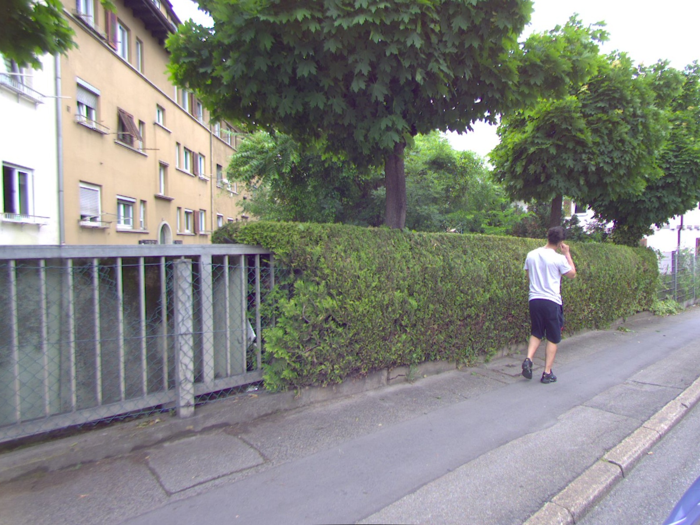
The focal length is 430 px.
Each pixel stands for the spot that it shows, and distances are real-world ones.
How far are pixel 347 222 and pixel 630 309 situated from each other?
320 inches

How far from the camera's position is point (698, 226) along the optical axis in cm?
2543

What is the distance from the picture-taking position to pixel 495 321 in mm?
5622

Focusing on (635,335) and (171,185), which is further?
(171,185)

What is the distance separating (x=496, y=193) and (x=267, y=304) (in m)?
10.8

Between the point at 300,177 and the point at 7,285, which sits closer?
the point at 7,285

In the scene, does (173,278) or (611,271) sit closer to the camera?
(173,278)

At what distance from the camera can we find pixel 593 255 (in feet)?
24.7

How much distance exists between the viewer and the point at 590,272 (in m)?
7.28

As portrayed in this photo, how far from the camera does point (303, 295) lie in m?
3.69

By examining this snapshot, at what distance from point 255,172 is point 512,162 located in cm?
792

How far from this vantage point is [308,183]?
1286 cm

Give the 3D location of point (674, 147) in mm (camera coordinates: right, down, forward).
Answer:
(7088, -2412, 9174)

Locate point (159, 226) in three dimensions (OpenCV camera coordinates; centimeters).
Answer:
(-796, -146, 1855)

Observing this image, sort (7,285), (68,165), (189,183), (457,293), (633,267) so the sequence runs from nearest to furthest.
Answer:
(7,285), (457,293), (633,267), (68,165), (189,183)

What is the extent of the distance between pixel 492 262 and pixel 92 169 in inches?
523

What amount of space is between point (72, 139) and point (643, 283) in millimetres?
15404

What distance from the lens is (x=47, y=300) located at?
9.31ft

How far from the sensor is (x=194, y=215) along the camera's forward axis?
22.8 m

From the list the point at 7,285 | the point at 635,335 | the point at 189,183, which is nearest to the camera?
the point at 7,285

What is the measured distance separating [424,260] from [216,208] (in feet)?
79.0

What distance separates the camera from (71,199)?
12.8 metres

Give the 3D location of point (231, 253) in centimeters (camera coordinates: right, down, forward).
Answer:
(-95, -7, 355)
